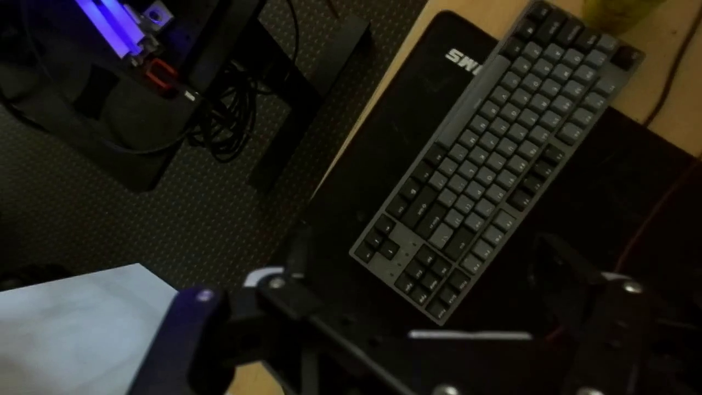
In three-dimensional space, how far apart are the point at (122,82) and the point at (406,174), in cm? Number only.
43.0
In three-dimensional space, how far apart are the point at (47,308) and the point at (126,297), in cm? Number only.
23.5
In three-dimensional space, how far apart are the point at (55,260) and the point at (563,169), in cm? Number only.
163.7
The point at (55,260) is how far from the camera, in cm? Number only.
143.1
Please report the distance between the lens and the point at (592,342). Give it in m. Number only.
0.086
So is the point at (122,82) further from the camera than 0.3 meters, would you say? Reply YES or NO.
YES
